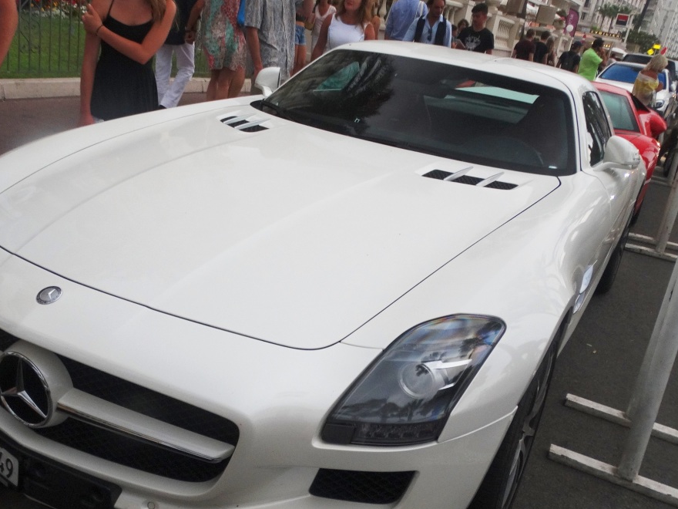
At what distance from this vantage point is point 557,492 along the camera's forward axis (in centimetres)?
279

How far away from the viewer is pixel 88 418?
1.72 meters

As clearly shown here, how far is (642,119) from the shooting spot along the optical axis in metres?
7.83

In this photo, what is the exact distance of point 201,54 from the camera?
10.5 metres

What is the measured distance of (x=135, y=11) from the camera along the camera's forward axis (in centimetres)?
383

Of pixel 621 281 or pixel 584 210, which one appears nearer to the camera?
pixel 584 210

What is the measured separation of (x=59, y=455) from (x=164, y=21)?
2.77m

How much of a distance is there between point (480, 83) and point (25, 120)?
14.9ft

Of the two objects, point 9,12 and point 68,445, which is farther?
point 9,12

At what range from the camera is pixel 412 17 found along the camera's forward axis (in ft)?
28.7

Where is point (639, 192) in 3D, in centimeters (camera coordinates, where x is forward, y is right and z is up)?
(539, 218, 45)

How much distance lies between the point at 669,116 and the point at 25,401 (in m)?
13.3

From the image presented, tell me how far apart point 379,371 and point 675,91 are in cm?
1751

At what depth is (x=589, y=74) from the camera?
40.9ft

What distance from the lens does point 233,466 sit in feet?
5.39

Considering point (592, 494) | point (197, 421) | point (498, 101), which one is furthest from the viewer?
point (498, 101)

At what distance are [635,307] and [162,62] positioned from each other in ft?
15.6

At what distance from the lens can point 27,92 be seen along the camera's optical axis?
7.24 metres

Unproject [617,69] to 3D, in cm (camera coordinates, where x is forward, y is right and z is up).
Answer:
(1480, 555, 371)

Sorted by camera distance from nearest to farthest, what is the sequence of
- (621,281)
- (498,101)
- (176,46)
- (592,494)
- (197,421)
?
(197,421), (592,494), (498,101), (621,281), (176,46)

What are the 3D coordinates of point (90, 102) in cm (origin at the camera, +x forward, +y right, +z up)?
(403, -142, 87)

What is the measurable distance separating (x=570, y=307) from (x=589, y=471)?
0.90m

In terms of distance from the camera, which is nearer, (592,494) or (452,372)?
(452,372)
